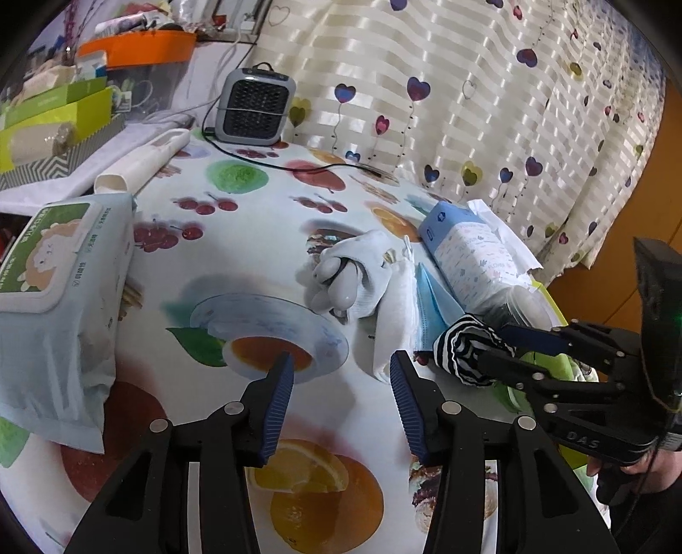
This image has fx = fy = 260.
Work out whether pixel (x=471, y=318) or pixel (x=303, y=223) is the more distant one.
Pixel (x=303, y=223), I'd say.
Work out whether pixel (x=505, y=283) or pixel (x=473, y=212) is the more distant one.
Pixel (x=473, y=212), I'd say.
Work out whether pixel (x=177, y=411) or pixel (x=252, y=355) is the more distant one.
Pixel (x=252, y=355), I'd say.
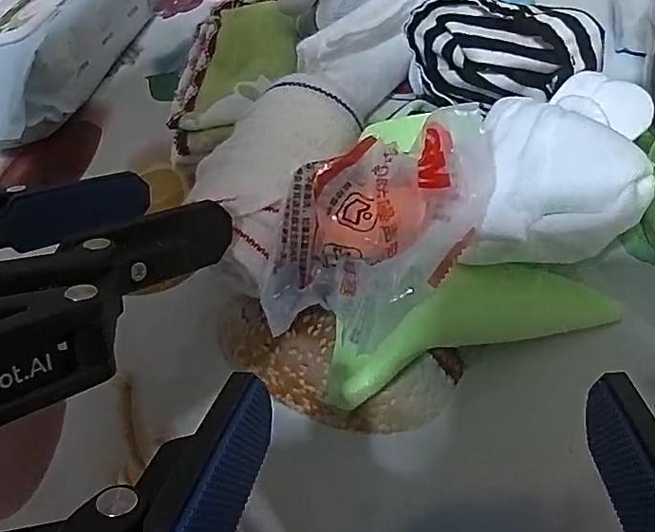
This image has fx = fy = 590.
Work out whether pixel (x=423, y=55) or pixel (x=603, y=305) is the more distant one.
Pixel (x=423, y=55), I'd say.
Work out whether pixel (x=580, y=291) or pixel (x=190, y=119) is the more distant one.
Pixel (x=190, y=119), I'd say.
